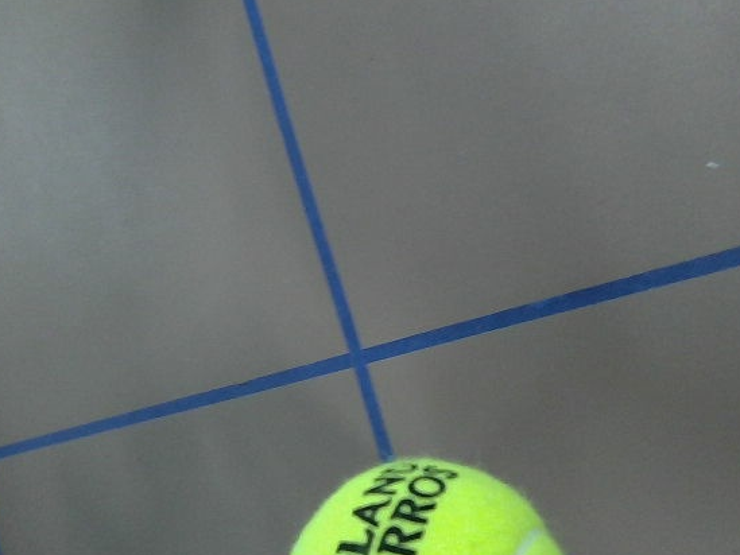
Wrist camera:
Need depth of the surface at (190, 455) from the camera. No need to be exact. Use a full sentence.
Measured from the camera, the surface at (190, 455) is 52 cm away.
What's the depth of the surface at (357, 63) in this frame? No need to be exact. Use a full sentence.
From where the picture was taken, the surface at (357, 63) is about 44 cm away.
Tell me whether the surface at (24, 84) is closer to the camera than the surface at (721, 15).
No
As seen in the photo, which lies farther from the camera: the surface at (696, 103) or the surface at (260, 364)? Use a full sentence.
Out of the surface at (696, 103) and the surface at (260, 364), the one further from the camera is the surface at (260, 364).
